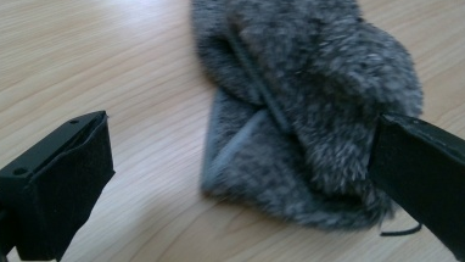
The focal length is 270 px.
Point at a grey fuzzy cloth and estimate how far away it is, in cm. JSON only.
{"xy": [312, 71], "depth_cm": 11.4}
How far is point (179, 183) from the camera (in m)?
0.13
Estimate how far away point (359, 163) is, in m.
0.10
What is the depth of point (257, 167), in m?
0.12
